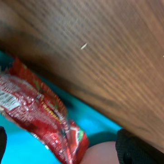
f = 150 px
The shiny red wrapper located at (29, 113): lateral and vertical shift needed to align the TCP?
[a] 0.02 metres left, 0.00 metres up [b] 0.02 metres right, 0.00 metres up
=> [a]
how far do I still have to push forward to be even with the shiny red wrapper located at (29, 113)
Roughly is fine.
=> 0.02 metres
